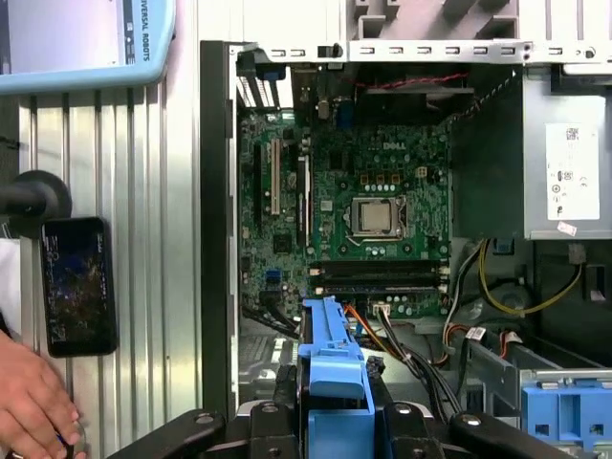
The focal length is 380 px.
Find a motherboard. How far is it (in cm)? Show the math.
Pixel: (345, 206)
Endpoints: (340, 298), (347, 128)
Apparent size = sqrt((347 - 340)^2 + (298 - 128)^2) = 170 px
Physical size: about 19.8 cm
Depth = focal length * physical size / apparent size = 380 * 19.8 / 170 = 44.3 cm
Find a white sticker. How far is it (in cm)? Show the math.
Pixel: (572, 143)
Endpoints: (571, 123), (573, 219)
Apparent size = sqrt((573 - 571)^2 + (219 - 123)^2) = 96 px
Physical size: about 7.8 cm
Depth = focal length * physical size / apparent size = 380 * 7.8 / 96 = 30.9 cm
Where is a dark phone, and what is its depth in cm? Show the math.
Pixel: (75, 244)
Endpoints: (73, 219), (83, 355)
Apparent size = sqrt((83 - 73)^2 + (355 - 219)^2) = 136 px
Physical size: about 16.2 cm
Depth = focal length * physical size / apparent size = 380 * 16.2 / 136 = 45.3 cm
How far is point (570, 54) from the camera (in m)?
0.292
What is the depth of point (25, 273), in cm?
45.6
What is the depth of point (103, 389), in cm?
46.0
